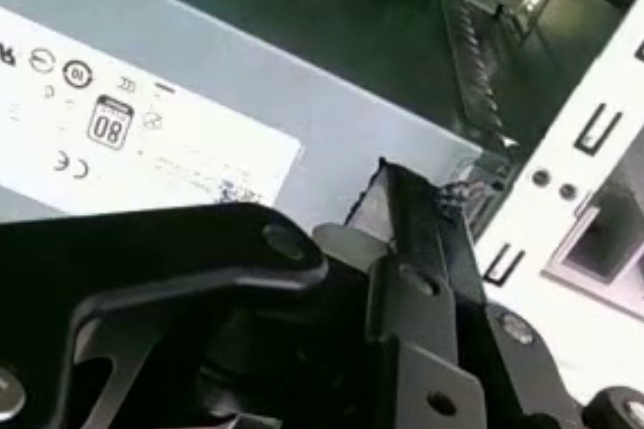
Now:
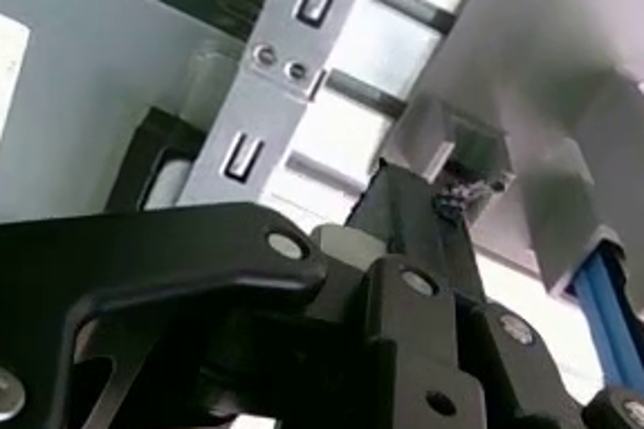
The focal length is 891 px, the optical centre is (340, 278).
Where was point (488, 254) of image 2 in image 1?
[609, 304]
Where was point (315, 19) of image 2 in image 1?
[590, 147]
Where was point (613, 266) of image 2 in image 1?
out of view
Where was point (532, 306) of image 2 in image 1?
out of view
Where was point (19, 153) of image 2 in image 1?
hidden
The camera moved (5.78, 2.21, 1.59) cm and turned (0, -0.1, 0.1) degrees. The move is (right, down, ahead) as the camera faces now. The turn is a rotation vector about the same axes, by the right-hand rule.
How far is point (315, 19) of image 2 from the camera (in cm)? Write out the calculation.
In image 1: (590, 147)
Lens distortion: small
With the camera's turn undone = (590, 147) rotated by (0, 0.1, -0.1) degrees = (591, 146)
Parallax in x = 591 - 315 = 276 px
Pixels from centre = 591 - 340 = 251 px
Depth = (focal length × move right - pixels from centre × move ahead) / parallax = (891 × 5.78 - 251 × 1.59) / 276 = (5149.98 - 399.09) / 276 = 4750.89 / 276 = 17.2 cm
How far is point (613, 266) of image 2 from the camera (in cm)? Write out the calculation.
In image 1: out of view, so can't triangulate
Depth ≈ 33.4 cm
